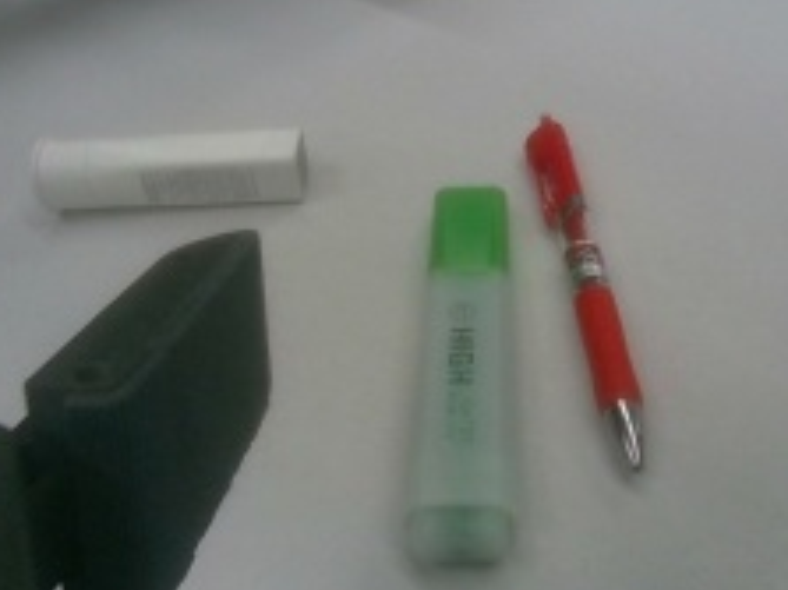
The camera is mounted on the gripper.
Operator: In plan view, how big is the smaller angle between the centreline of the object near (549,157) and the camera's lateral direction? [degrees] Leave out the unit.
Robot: 90
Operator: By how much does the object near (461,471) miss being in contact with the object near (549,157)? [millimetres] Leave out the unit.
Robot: 14
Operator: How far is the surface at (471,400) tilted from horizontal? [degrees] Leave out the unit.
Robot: 2
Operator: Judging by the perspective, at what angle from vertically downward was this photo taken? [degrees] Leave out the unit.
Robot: 45
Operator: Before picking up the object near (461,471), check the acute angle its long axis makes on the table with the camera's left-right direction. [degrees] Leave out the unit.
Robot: 84
